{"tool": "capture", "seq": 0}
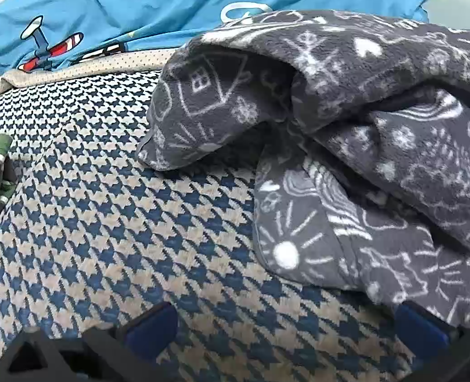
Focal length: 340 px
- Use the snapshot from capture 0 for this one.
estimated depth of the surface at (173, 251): 23 centimetres.
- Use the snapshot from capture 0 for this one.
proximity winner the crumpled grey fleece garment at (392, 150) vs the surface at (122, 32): The crumpled grey fleece garment at (392, 150).
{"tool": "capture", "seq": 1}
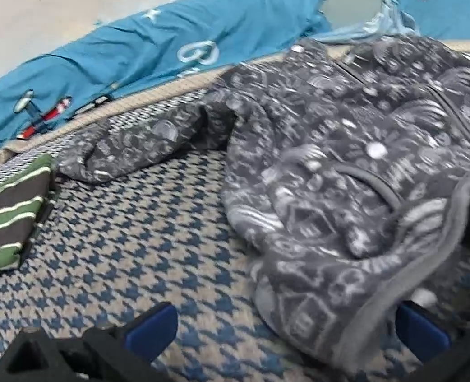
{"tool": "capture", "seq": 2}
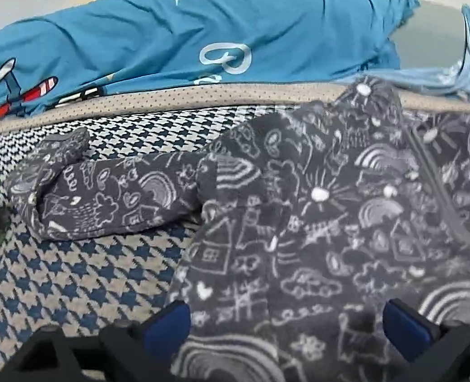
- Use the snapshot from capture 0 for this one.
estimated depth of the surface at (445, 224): 17 centimetres.
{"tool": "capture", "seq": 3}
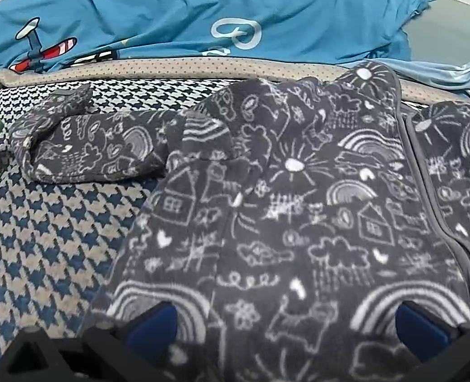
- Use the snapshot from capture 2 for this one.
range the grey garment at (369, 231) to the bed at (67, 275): 23 centimetres.
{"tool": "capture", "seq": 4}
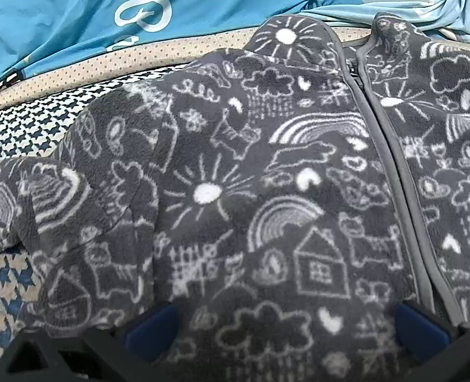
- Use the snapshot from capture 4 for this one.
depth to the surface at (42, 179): 15 centimetres.
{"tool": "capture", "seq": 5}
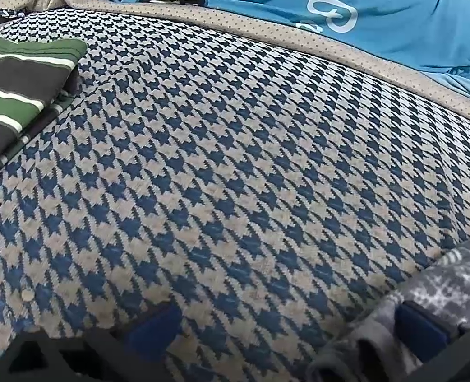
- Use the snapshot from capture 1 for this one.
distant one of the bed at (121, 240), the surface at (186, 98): The surface at (186, 98).
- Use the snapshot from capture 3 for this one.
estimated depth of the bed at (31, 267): 20 centimetres.
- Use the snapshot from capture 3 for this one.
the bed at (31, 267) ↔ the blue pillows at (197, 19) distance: 40 centimetres.
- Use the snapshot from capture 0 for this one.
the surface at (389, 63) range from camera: 13 centimetres.
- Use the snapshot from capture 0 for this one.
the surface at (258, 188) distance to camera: 24 centimetres.
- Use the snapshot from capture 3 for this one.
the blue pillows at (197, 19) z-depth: 46 centimetres.
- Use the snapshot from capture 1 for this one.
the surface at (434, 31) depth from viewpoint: 55 centimetres.
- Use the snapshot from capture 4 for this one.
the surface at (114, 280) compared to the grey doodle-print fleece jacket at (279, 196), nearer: The surface at (114, 280).
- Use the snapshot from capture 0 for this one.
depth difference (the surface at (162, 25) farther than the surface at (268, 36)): 30 centimetres.
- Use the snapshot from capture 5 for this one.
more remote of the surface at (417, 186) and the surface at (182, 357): The surface at (417, 186).
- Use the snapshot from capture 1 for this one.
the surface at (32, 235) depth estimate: 34 centimetres.
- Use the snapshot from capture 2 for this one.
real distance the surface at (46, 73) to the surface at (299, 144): 46 centimetres.
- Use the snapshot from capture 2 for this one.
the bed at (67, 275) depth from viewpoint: 23 centimetres.
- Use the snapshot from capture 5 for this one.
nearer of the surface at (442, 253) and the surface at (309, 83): The surface at (442, 253).
